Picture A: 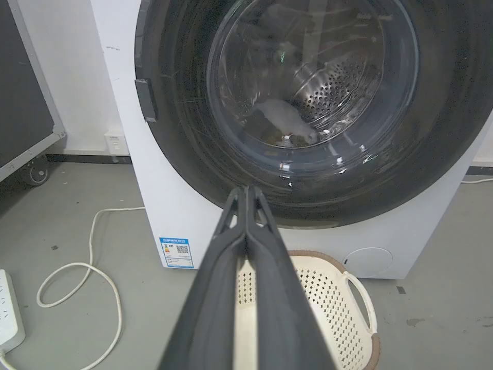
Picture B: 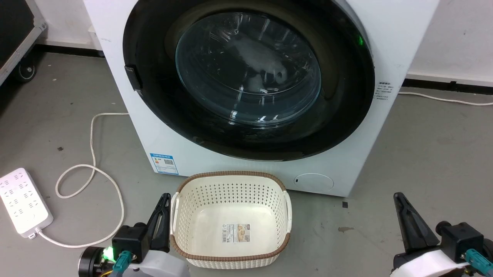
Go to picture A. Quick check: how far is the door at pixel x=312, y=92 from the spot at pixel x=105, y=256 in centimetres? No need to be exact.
Approx. 70 cm.

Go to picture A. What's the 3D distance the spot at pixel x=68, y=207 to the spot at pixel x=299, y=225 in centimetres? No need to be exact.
Approx. 86 cm.

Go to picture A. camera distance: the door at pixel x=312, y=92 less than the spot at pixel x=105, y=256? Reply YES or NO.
YES.

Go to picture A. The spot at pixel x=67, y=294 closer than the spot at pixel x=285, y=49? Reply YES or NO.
NO.

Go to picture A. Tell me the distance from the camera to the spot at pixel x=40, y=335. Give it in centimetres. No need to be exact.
Approx. 54 cm.

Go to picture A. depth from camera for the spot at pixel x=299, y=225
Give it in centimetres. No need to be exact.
Approx. 46 cm.

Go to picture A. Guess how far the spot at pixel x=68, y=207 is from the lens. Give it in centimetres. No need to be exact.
Approx. 90 cm.

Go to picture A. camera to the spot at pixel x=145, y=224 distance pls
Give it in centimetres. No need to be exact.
Approx. 82 cm.

